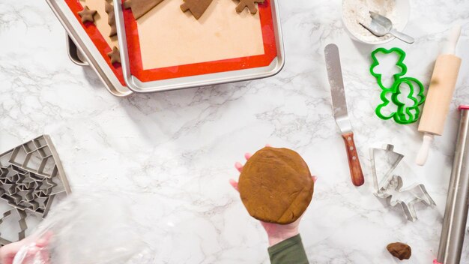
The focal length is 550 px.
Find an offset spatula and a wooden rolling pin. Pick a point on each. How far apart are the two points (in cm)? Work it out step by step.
Offset spatula: at (342, 112), depth: about 115.4 cm
Wooden rolling pin: at (439, 93), depth: about 112.3 cm
Offset across the image: about 19.4 cm
Depth offset = 115.4 - 112.3 = 3.1 cm
Total distance = sqrt(offset across the image^2 + depth offset^2) = sqrt(19.4^2 + 3.1^2) = 19.6 cm
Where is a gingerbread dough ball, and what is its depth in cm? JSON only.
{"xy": [276, 185], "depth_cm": 99.6}
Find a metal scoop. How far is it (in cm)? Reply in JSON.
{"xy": [385, 28], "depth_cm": 110.7}
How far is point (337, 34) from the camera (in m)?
1.169
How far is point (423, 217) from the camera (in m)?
1.182
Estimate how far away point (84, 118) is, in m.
1.161
